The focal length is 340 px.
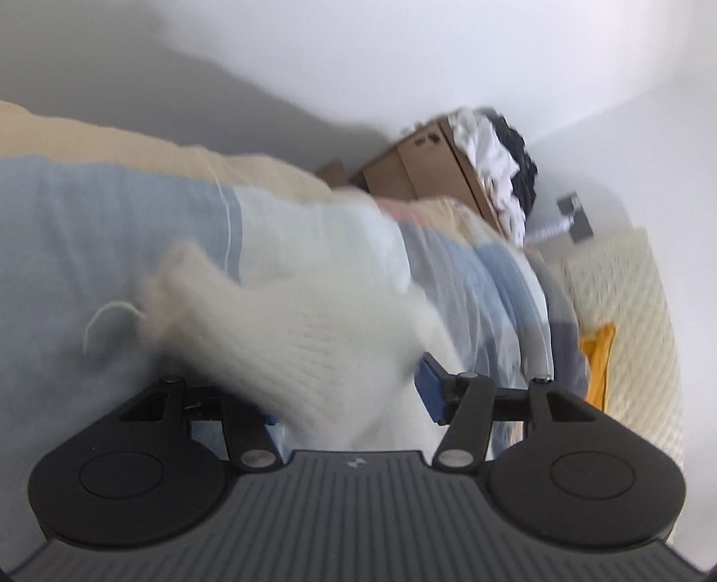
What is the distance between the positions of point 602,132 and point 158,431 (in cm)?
150.1

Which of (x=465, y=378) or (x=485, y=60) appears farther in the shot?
(x=485, y=60)

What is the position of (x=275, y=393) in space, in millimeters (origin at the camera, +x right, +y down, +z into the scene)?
(-23, 31, 88)

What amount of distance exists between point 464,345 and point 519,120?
98.7cm

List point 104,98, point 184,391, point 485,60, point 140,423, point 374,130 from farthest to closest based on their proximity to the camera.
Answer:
point 374,130
point 485,60
point 104,98
point 184,391
point 140,423

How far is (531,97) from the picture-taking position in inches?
33.69

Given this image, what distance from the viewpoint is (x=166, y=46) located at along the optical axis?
0.408m

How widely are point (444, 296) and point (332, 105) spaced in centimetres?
58.1

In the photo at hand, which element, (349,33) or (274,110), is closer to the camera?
(349,33)

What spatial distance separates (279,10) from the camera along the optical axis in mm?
428

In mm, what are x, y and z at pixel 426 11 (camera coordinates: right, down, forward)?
(136, -539, 500)

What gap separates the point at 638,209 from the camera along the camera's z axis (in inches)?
35.63

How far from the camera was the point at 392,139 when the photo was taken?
0.945m

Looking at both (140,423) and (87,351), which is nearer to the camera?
(140,423)

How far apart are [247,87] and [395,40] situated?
32.6 cm

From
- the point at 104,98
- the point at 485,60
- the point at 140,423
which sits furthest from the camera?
the point at 485,60

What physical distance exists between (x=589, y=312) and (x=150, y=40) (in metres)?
1.351

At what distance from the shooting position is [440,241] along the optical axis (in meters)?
0.469

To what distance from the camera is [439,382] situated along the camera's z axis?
0.358ft

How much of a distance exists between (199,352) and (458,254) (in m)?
0.472

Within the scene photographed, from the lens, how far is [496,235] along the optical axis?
0.625m

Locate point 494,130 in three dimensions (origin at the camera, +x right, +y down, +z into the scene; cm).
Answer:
(39.2, -43.3, 84.0)

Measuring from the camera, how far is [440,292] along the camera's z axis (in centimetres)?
38.5
